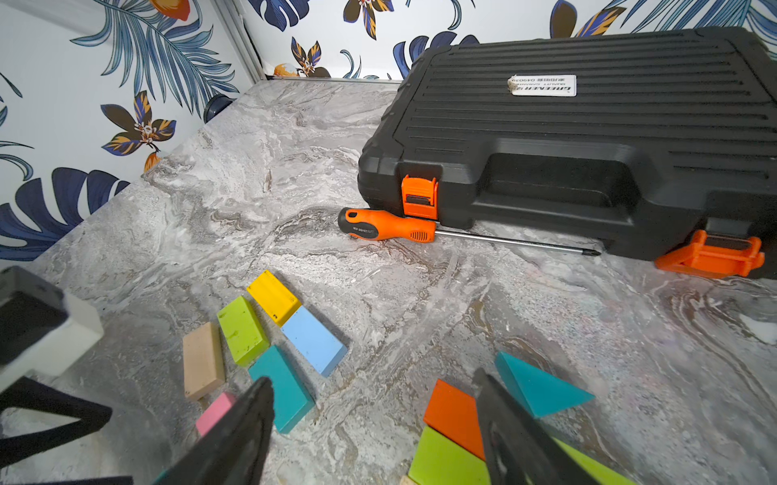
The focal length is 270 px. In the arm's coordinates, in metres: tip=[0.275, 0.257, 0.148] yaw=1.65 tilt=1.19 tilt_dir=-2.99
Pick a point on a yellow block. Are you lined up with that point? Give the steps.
Yellow block: pixel (273, 297)
Where the gripper would land if lowered straight down: (411, 442)
Error right in the picture ≈ -0.131 m
Error up in the picture ≈ 0.114 m
Picture right, in the arm's axes = (cos(yaw), sin(yaw)) = (cos(1.65), sin(1.65)) = (-0.079, 0.997)
Picture up, in the arm's axes = (-sin(yaw), cos(yaw)) = (-0.997, -0.079)
Move = error right · picture right + error up · picture up = -0.131 · (-0.079, 0.997) + 0.114 · (-0.997, -0.079) = (-0.103, -0.140) m
Goal = tip + move = (0.275, 0.257) + (-0.103, -0.140) = (0.172, 0.117) m
Length of the move = √((-0.103)² + (-0.140)²) = 0.174 m
Lined up (within 0.02 m)? 0.174 ≥ 0.02, so no
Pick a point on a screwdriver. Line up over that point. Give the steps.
Screwdriver: pixel (370, 224)
Where the gripper would land if lowered straight down: (411, 442)
Error right in the picture ≈ -0.027 m
Error up in the picture ≈ 0.176 m
Picture right, in the arm's axes = (cos(yaw), sin(yaw)) = (cos(1.65), sin(1.65)) = (-0.079, 0.997)
Picture up, in the arm's axes = (-sin(yaw), cos(yaw)) = (-0.997, -0.079)
Move = error right · picture right + error up · picture up = -0.027 · (-0.079, 0.997) + 0.176 · (-0.997, -0.079) = (-0.173, -0.041) m
Goal = tip + move = (0.275, 0.257) + (-0.173, -0.041) = (0.102, 0.216) m
Length of the move = √((-0.173)² + (-0.041)²) = 0.178 m
Lined up before moving (within 0.02 m)? 0.178 ≥ 0.02, so no
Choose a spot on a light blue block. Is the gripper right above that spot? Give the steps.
Light blue block: pixel (314, 340)
Where the gripper would land if lowered straight down: (411, 442)
Error right in the picture ≈ -0.080 m
Error up in the picture ≈ 0.069 m
Picture right, in the arm's axes = (cos(yaw), sin(yaw)) = (cos(1.65), sin(1.65)) = (-0.079, 0.997)
Picture up, in the arm's axes = (-sin(yaw), cos(yaw)) = (-0.997, -0.079)
Move = error right · picture right + error up · picture up = -0.080 · (-0.079, 0.997) + 0.069 · (-0.997, -0.079) = (-0.062, -0.085) m
Goal = tip + move = (0.275, 0.257) + (-0.062, -0.085) = (0.213, 0.172) m
Length of the move = √((-0.062)² + (-0.085)²) = 0.105 m
Lined up (within 0.02 m)? 0.105 ≥ 0.02, so no
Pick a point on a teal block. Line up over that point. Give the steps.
Teal block: pixel (292, 405)
Where the gripper would land if lowered straight down: (411, 442)
Error right in the picture ≈ -0.091 m
Error up in the picture ≈ 0.022 m
Picture right, in the arm's axes = (cos(yaw), sin(yaw)) = (cos(1.65), sin(1.65)) = (-0.079, 0.997)
Picture up, in the arm's axes = (-sin(yaw), cos(yaw)) = (-0.997, -0.079)
Move = error right · picture right + error up · picture up = -0.091 · (-0.079, 0.997) + 0.022 · (-0.997, -0.079) = (-0.015, -0.092) m
Goal = tip + move = (0.275, 0.257) + (-0.015, -0.092) = (0.260, 0.165) m
Length of the move = √((-0.015)² + (-0.092)²) = 0.093 m
Lined up before moving (within 0.02 m)? 0.093 ≥ 0.02, so no
